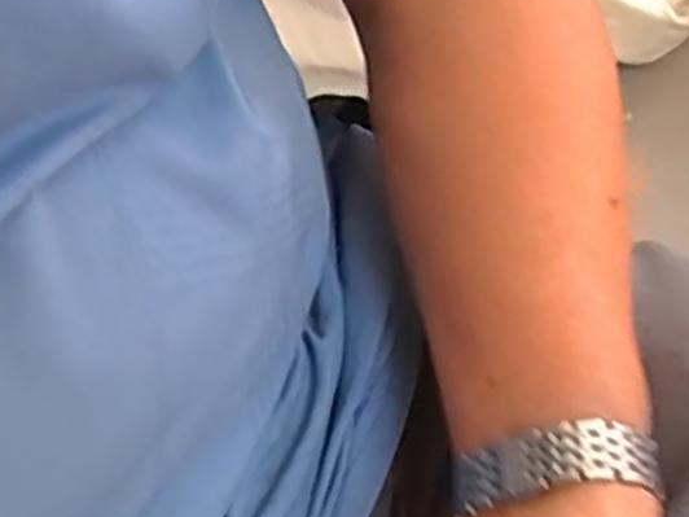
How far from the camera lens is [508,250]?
267 mm

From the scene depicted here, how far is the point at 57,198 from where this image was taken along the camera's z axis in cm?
22.8

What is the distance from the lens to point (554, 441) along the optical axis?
9.42 inches

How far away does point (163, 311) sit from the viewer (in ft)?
0.770

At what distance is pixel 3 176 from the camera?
0.214m

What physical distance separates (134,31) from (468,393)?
0.128 metres

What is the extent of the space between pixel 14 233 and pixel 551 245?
133 mm

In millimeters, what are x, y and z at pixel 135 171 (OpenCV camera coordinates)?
(-48, -19, 243)

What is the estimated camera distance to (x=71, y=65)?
21.1 cm

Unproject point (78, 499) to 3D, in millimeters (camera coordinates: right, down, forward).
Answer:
(-58, 54, 221)

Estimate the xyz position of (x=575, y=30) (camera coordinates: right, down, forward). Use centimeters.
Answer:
(7.3, -7.0, 29.6)

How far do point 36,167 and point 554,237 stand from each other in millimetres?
130

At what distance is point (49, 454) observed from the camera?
21.5 cm

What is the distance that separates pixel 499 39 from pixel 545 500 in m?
0.136

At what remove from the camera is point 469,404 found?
10.70 inches

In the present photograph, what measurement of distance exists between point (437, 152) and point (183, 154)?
0.269ft

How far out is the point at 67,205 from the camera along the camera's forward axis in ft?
0.751
